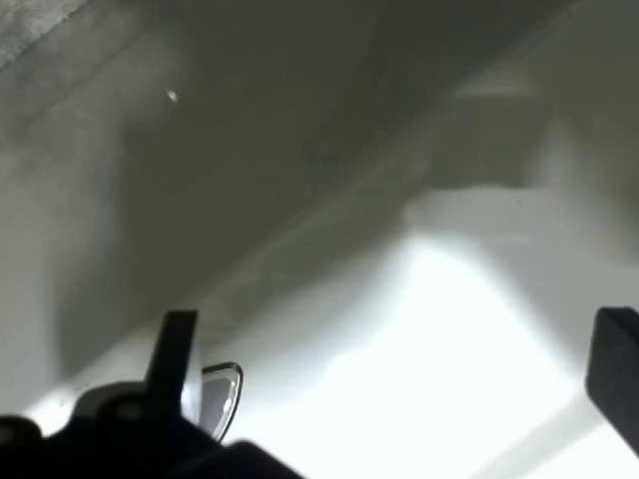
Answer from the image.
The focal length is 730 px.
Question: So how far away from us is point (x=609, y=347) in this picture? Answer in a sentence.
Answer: Along the camera's viewing axis, point (x=609, y=347) is 15.8 centimeters out.

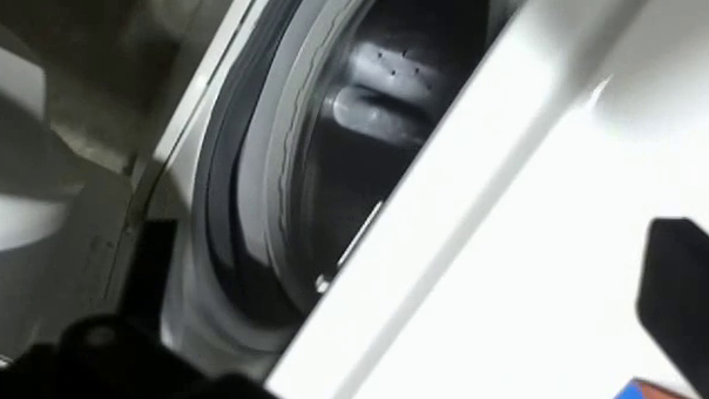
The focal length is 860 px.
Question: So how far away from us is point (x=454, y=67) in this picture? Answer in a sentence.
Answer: Along the camera's viewing axis, point (x=454, y=67) is 105.5 centimeters out.

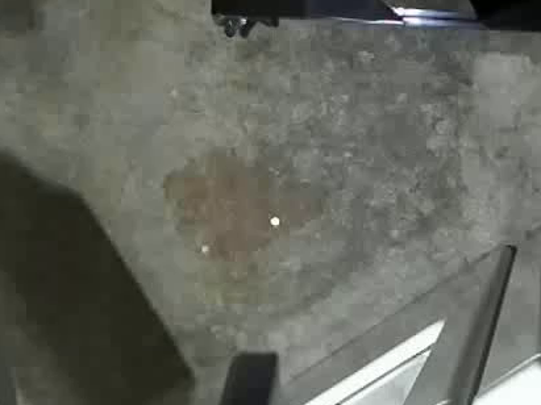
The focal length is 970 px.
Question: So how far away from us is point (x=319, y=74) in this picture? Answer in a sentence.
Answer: Along the camera's viewing axis, point (x=319, y=74) is 142.6 centimeters out.

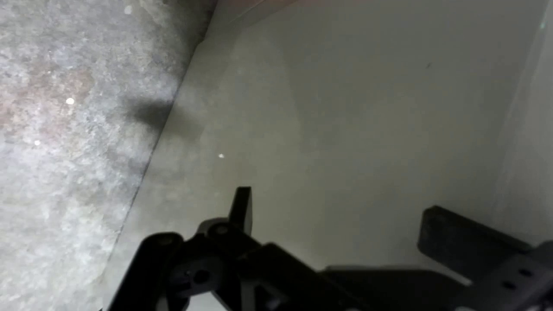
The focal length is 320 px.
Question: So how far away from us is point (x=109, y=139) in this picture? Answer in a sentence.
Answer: Along the camera's viewing axis, point (x=109, y=139) is 80.4 centimeters out.

